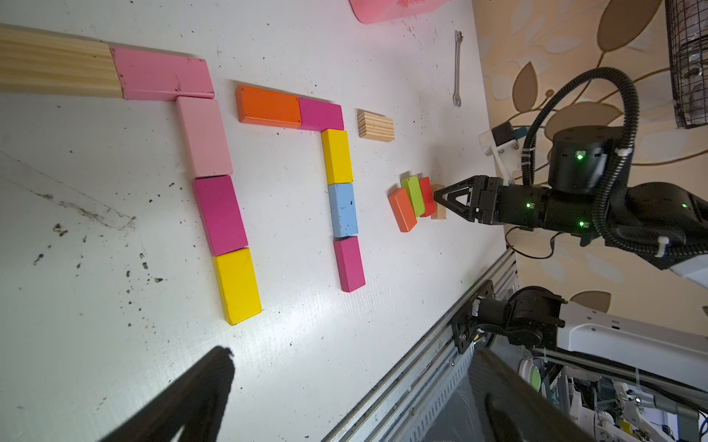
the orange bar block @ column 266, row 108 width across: 3.3cm
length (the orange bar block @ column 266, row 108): 6.1cm
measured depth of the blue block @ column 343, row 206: 29.7cm
